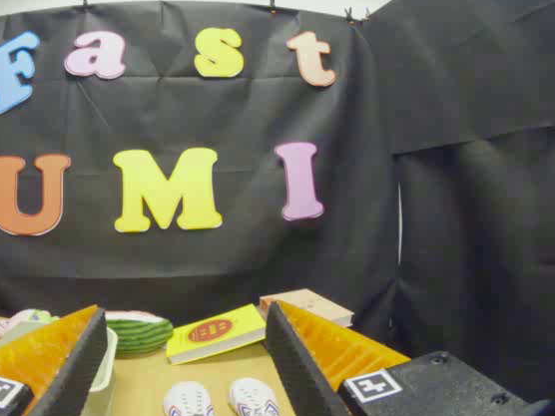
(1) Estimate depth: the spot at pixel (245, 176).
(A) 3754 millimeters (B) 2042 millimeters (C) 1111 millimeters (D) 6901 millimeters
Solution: C
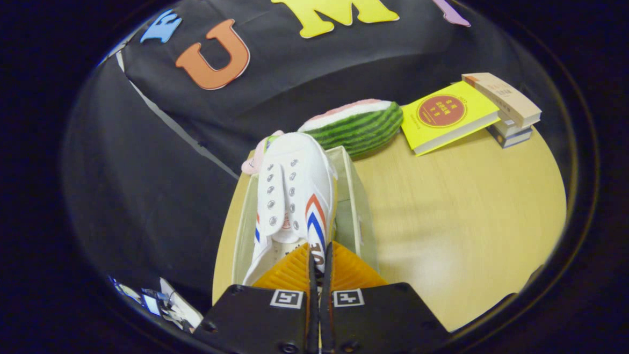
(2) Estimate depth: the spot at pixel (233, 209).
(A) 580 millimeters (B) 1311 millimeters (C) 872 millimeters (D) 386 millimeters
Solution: A
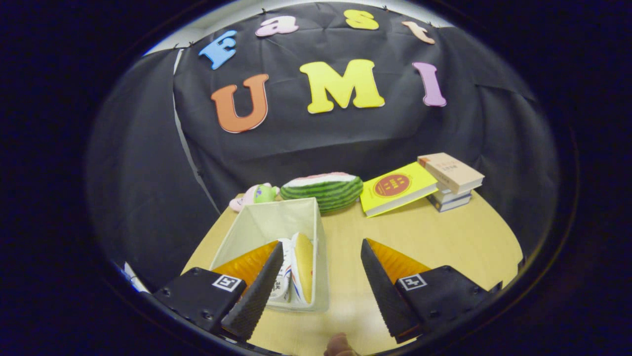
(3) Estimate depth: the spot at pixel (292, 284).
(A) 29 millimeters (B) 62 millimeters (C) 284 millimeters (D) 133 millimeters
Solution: C
